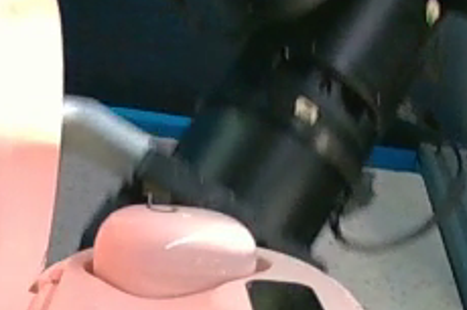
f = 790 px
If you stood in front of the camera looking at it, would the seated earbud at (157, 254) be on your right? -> yes
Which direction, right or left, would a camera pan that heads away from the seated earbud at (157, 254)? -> right
